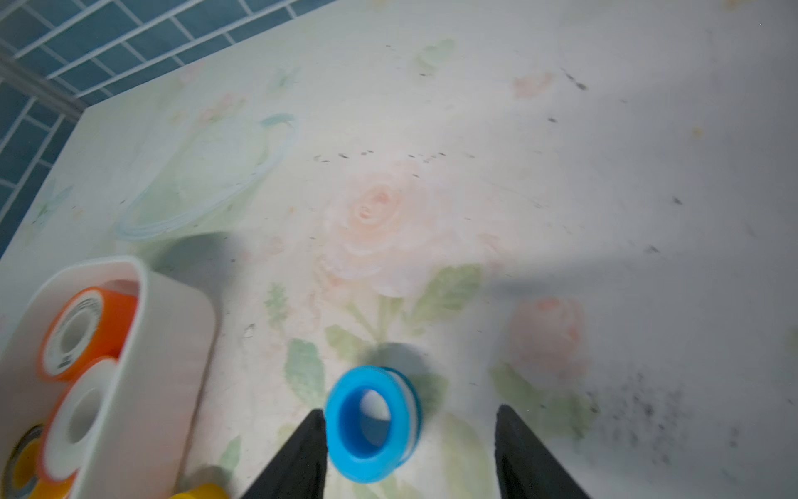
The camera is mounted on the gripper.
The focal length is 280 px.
If the arm drove the camera straight at either of the blue roll near (364,461) or the printed roll near (87,333) at the same speed, which would leave less time to stop before impact?
(A) the printed roll (B) the blue roll
(B) the blue roll
Suppose the printed roll near (87,333) gets carried past the blue roll near (364,461) to its far side. Would it go right or left across the image?
(A) left (B) right
(B) right
If the camera fired its flash, would the printed roll near (87,333) catch less of that light than the blue roll near (364,461)?
(A) yes (B) no
(A) yes
Which way does the printed roll near (87,333) travel if it's shoved outward, away from the photo's middle, left or right?
(A) right (B) left
(B) left
